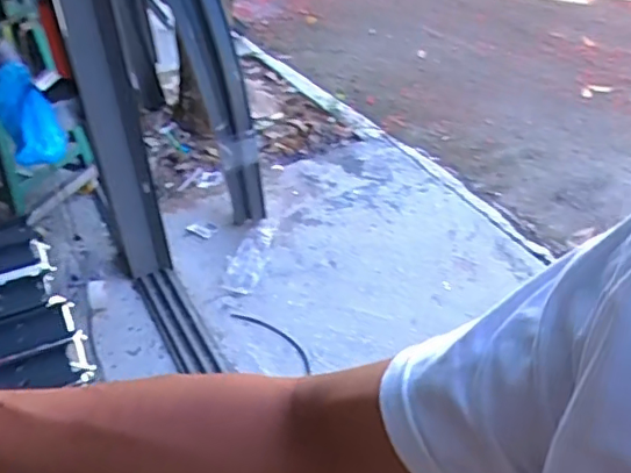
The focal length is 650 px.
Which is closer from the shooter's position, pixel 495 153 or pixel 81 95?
pixel 81 95

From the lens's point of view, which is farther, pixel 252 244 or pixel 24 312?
pixel 252 244

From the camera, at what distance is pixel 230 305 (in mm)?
2011

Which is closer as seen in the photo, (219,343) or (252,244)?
(219,343)

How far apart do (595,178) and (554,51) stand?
696 millimetres

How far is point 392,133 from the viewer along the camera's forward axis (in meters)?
2.560

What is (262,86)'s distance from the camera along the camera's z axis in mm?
2803

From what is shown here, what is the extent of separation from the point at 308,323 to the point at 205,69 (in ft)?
2.784

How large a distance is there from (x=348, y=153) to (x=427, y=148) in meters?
0.320

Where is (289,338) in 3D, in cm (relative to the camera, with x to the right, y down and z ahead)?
(-7.6, 30.4, 193.0)

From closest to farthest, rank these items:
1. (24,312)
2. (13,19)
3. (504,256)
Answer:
(24,312) → (13,19) → (504,256)

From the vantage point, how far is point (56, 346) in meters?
0.690

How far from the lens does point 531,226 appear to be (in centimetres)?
221.3

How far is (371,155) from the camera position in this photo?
2.468 metres

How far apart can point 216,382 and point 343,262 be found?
69.95 inches

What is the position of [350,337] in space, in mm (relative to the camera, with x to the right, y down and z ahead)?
(104, 300, 1921)

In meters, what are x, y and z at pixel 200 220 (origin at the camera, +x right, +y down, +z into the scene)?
(-0.409, -0.058, 2.304)

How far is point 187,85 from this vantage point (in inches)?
105.93

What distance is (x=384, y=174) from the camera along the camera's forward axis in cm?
237.4

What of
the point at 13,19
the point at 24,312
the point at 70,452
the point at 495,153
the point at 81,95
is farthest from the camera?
the point at 495,153

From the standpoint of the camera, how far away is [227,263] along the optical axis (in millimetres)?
2125

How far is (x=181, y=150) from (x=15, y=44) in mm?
731

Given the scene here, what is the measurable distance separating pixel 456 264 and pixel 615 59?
1192 millimetres
